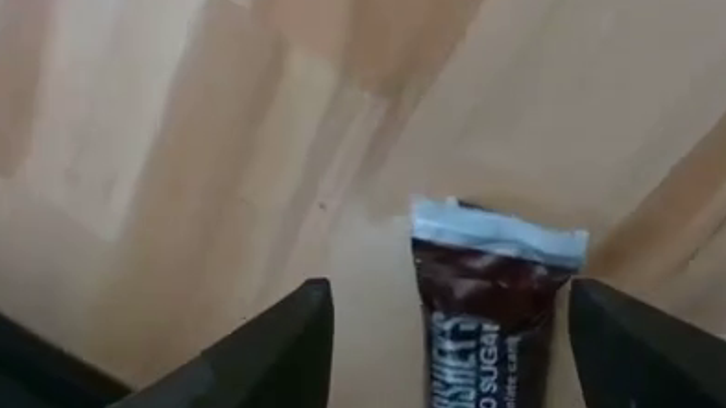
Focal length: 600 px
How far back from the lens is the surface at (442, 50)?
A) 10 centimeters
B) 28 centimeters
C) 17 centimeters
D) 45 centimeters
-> A)
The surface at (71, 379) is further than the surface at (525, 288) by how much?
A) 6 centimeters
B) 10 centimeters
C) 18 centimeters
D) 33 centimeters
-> A)
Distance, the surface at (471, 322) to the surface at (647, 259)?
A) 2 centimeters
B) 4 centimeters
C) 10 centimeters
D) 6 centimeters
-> B)
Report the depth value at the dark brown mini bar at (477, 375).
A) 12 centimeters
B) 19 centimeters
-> A)
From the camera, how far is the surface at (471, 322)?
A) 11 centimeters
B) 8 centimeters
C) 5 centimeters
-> A)
